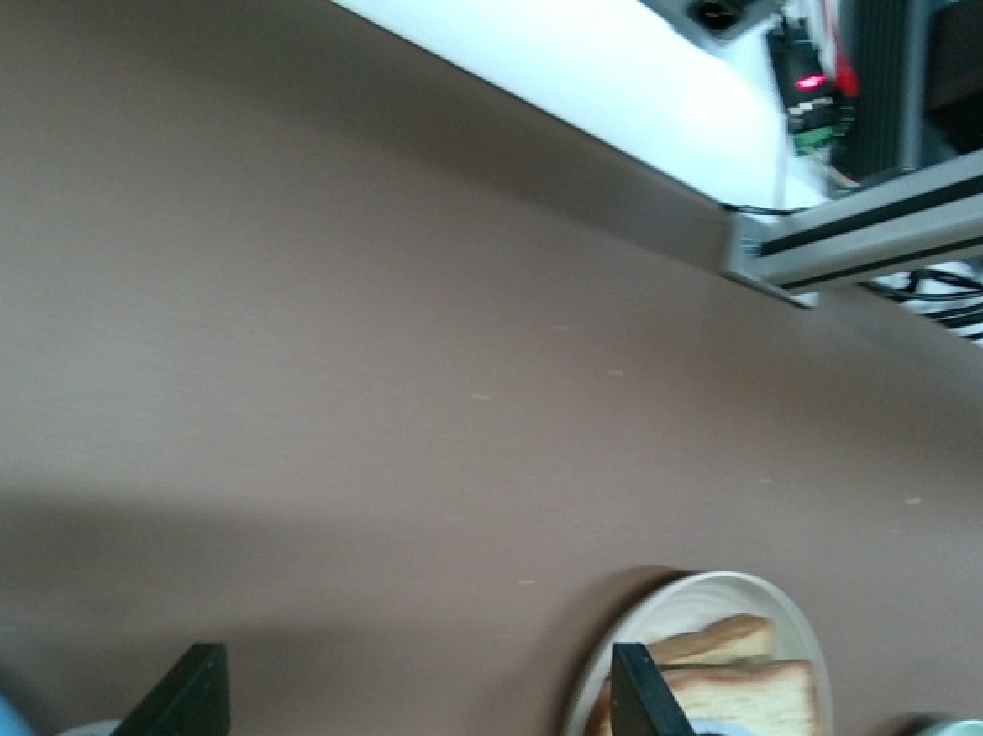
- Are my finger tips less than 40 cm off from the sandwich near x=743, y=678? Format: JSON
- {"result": true}
